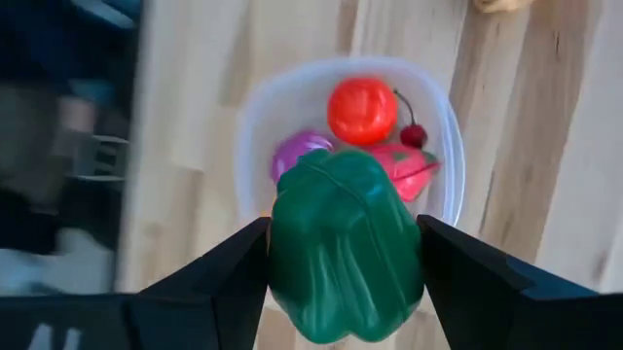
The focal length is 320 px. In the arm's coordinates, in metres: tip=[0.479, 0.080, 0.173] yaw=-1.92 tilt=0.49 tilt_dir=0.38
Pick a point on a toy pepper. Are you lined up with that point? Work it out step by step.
Toy pepper: at (345, 271)
Where the gripper would land: (348, 229)
Gap right in the picture ~ 0.006 m
Gap up in the picture ~ -0.006 m
Picture right, in the arm's axes = (cos(yaw), sin(yaw)) = (cos(-1.92), sin(-1.92)) = (-0.342, -0.940)
Picture up, in the arm's axes = (-sin(yaw), cos(yaw)) = (0.940, -0.342)
Move = gap right * picture right + gap up * picture up = 0.006 * (-0.342, -0.940) + (-0.006) * (0.940, -0.342) = (-0.008, -0.004) m
Target = tip + move = (0.479, 0.080) + (-0.008, -0.004) = (0.471, 0.076) m
Distance to move = sqrt((-0.008)**2 + (-0.004)**2) = 0.009 m
Lined up (within 0.02 m)? 0.009 < 0.02, so yes
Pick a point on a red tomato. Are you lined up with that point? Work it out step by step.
Red tomato: at (362, 113)
Where the gripper would land: (348, 229)
Gap right in the picture ~ -0.020 m, ignoring height (the point only appears right of the landing spot because of the viewpoint)
Gap up in the picture ~ 0.064 m
Picture right, in the arm's axes = (cos(yaw), sin(yaw)) = (cos(-1.92), sin(-1.92)) = (-0.342, -0.940)
Picture up, in the arm's axes = (-sin(yaw), cos(yaw)) = (0.940, -0.342)
Move = gap right * picture right + gap up * picture up = -0.020 * (-0.342, -0.940) + 0.064 * (0.940, -0.342) = (0.067, -0.003) m
Target = tip + move = (0.479, 0.080) + (0.067, -0.003) = (0.546, 0.077) m
Distance to move = sqrt(0.067**2 + (-0.003)**2) = 0.067 m
Lined up (within 0.02 m)? 0.067 >= 0.02, so no
